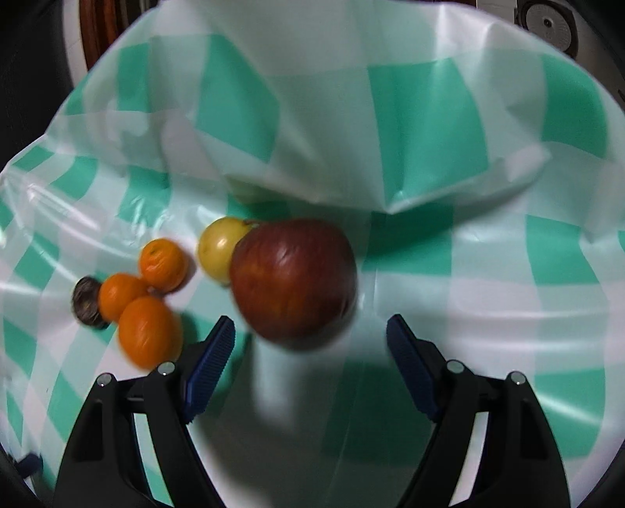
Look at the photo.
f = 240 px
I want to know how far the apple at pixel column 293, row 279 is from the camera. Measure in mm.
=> Estimated at 92 millimetres.
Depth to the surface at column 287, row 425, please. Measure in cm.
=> Approximately 9.9 centimetres.
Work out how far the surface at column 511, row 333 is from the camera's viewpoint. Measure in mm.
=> 87 millimetres from the camera.
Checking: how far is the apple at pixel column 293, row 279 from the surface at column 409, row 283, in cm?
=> Straight line: 7.4 centimetres.
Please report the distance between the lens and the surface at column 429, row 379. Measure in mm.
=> About 66 millimetres.
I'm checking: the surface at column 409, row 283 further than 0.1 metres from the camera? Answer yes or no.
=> Yes
